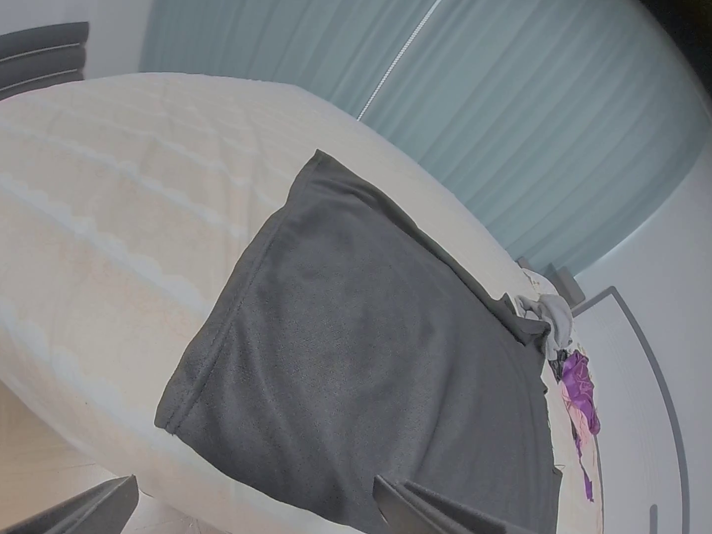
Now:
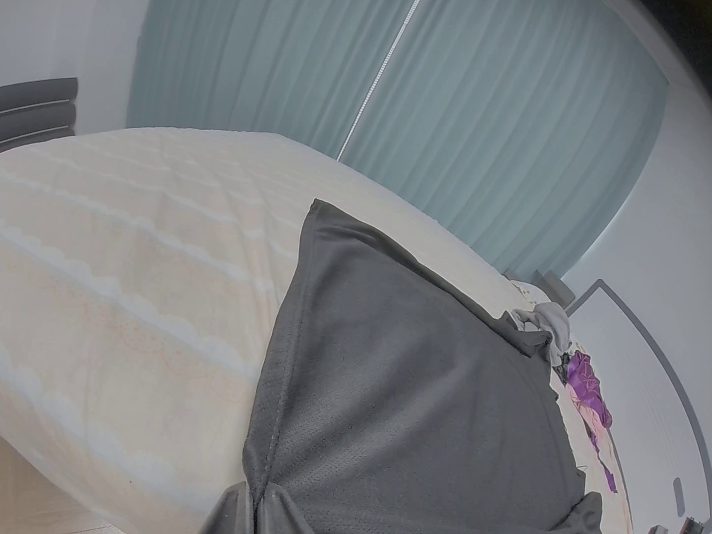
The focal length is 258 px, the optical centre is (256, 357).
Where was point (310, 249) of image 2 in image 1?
[297, 198]
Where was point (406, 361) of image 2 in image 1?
[377, 320]
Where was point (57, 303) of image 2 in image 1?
[37, 241]
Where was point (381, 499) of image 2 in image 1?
[320, 448]
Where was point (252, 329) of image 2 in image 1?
[218, 271]
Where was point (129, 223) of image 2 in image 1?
[114, 167]
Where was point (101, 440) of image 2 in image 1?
[62, 363]
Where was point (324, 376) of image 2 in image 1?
[281, 321]
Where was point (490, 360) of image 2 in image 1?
[476, 337]
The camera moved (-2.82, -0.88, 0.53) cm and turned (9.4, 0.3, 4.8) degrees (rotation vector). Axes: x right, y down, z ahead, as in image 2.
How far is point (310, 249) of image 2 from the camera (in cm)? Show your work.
In image 1: (297, 198)
Lens distortion: too large to triangulate
Estimated depth: about 25.5 cm
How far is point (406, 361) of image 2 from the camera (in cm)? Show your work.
In image 1: (377, 320)
Lens distortion: too large to triangulate
Estimated depth: about 19.2 cm
